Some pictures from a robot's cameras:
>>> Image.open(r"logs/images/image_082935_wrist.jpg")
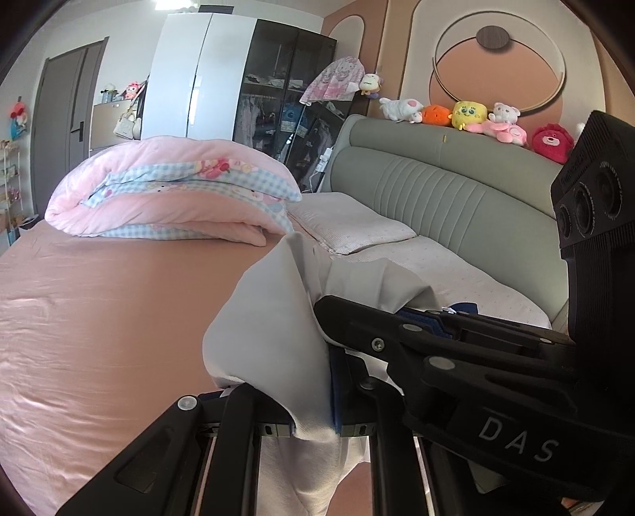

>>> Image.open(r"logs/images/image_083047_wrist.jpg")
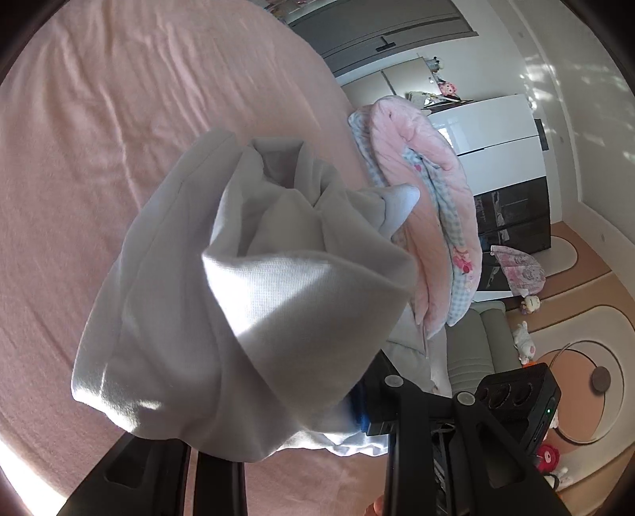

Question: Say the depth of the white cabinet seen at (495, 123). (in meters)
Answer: Its depth is about 1.316m.

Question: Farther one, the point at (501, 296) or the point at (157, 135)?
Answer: The point at (501, 296) is further.

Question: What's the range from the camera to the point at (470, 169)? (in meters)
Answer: Estimated at 1.649m.

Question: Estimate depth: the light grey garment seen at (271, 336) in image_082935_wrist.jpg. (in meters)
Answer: About 0.097m.

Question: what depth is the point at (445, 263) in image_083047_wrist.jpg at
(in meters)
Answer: Approximately 0.780m.

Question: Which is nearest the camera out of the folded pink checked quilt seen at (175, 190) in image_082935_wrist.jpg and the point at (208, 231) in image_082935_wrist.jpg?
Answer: It looks like the folded pink checked quilt seen at (175, 190) in image_082935_wrist.jpg is nearer.

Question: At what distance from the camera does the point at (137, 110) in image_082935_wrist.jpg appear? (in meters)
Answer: Approximately 1.161m.

